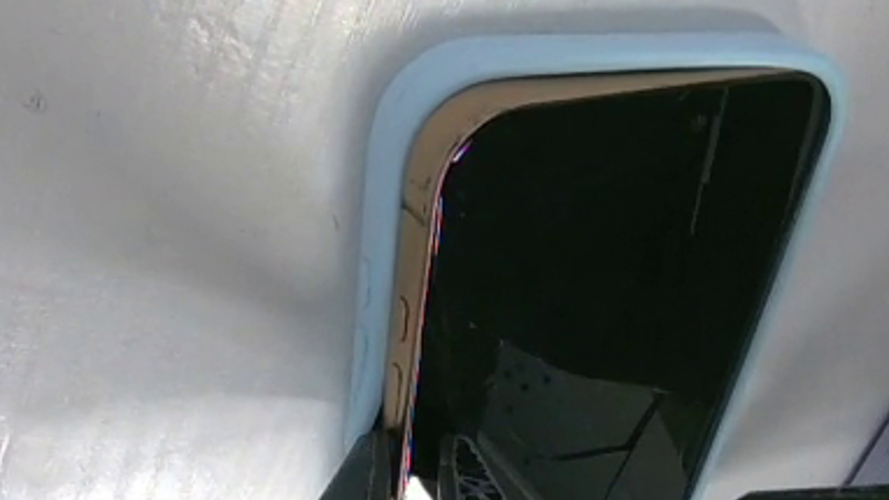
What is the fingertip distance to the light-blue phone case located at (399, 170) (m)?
I estimate 0.047 metres.
